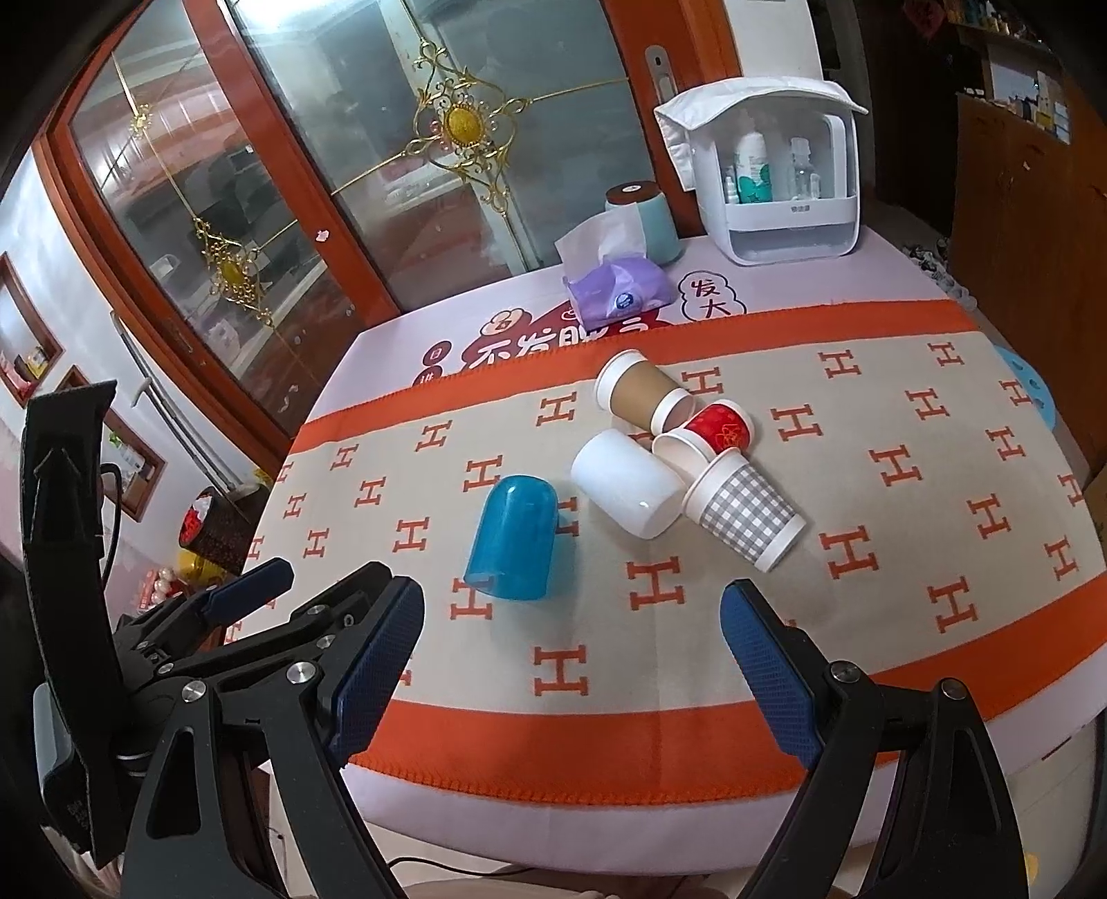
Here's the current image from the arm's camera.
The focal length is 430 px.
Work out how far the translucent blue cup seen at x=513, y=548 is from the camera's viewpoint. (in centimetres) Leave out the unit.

36

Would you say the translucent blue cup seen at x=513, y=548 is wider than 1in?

yes

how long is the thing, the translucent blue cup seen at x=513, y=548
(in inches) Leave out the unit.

5

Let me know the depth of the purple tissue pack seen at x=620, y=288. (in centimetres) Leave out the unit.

56

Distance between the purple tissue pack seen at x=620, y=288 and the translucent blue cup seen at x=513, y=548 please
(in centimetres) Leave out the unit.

40

